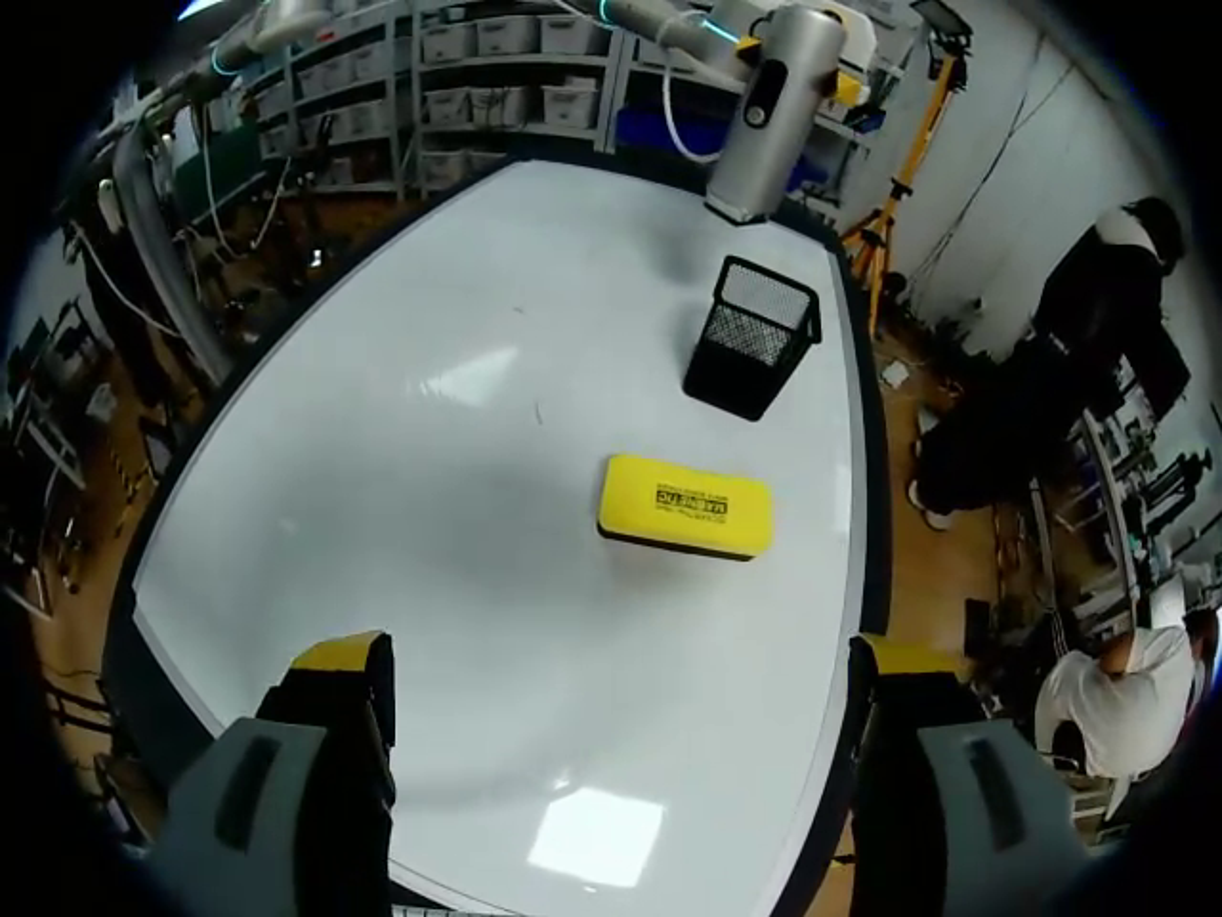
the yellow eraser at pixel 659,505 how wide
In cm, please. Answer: 5.1
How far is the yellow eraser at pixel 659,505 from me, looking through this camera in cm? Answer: 24.1
